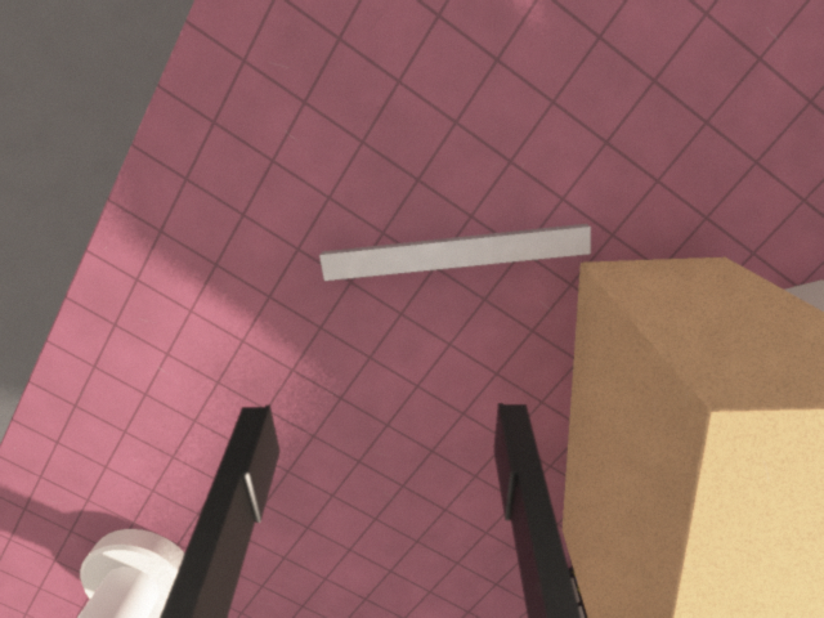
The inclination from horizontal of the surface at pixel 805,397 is 90°.
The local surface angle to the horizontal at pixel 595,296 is 90°.
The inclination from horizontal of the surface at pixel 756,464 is 0°.
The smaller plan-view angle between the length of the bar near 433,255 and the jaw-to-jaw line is 6°.
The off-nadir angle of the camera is 22°.
